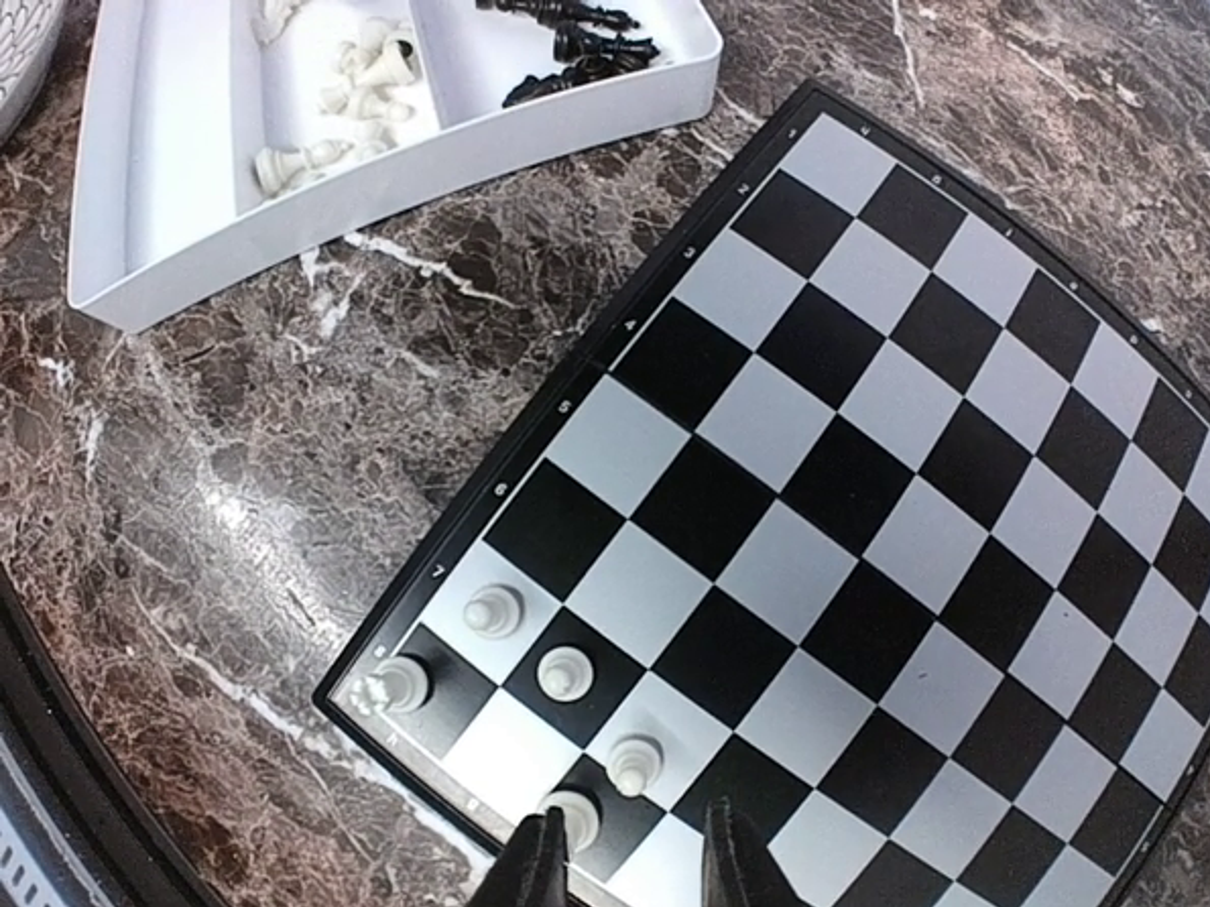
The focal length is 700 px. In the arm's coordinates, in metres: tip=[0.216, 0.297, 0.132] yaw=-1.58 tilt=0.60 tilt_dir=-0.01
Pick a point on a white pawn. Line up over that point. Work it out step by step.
White pawn: pixel (495, 611)
Spot straight below the gripper: (636, 721)
Offset right in the image ≈ -0.040 m
Offset up in the image ≈ 0.033 m
Image right, in the arm's axes = (cos(yaw), sin(yaw)) = (cos(-1.58), sin(-1.58)) = (-0.009, -1.000)
Image up, in the arm's axes = (-sin(yaw), cos(yaw)) = (1.000, -0.009)
Move = offset right * image right + offset up * image up = -0.040 * (-0.009, -1.000) + 0.033 * (1.000, -0.009) = (0.033, 0.040) m
Goal = tip + move = (0.216, 0.297) + (0.033, 0.040) = (0.249, 0.337) m
Length of the move = sqrt(0.033^2 + 0.040^2) = 0.052 m
Already lined up (within 0.02 m)? 0.052 >= 0.02, so no
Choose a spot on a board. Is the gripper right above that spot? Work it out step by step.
Board: pixel (891, 537)
Spot straight below the gripper: (636, 721)
Offset right in the image ≈ 0.078 m
Offset up in the image ≈ 0.054 m
Image right, in the arm's axes = (cos(yaw), sin(yaw)) = (cos(-1.58), sin(-1.58)) = (-0.009, -1.000)
Image up, in the arm's axes = (-sin(yaw), cos(yaw)) = (1.000, -0.009)
Move = offset right * image right + offset up * image up = 0.078 * (-0.009, -1.000) + 0.054 * (1.000, -0.009) = (0.053, -0.078) m
Goal = tip + move = (0.216, 0.297) + (0.053, -0.078) = (0.269, 0.219) m
Length of the move = sqrt(0.053^2 + (-0.078)^2) = 0.094 m
Lined up (within 0.02 m)? 0.094 >= 0.02, so no
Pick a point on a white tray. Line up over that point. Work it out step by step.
White tray: pixel (173, 222)
Spot straight below the gripper: (636, 721)
Offset right in the image ≈ -0.200 m
Offset up in the image ≈ 0.189 m
Image right, in the arm's axes = (cos(yaw), sin(yaw)) = (cos(-1.58), sin(-1.58)) = (-0.009, -1.000)
Image up, in the arm's axes = (-sin(yaw), cos(yaw)) = (1.000, -0.009)
Move = offset right * image right + offset up * image up = -0.200 * (-0.009, -1.000) + 0.189 * (1.000, -0.009) = (0.191, 0.198) m
Goal = tip + move = (0.216, 0.297) + (0.191, 0.198) = (0.407, 0.495) m
Length of the move = sqrt(0.191^2 + 0.198^2) = 0.275 m
Already lined up (within 0.02 m)? 0.275 >= 0.02, so no
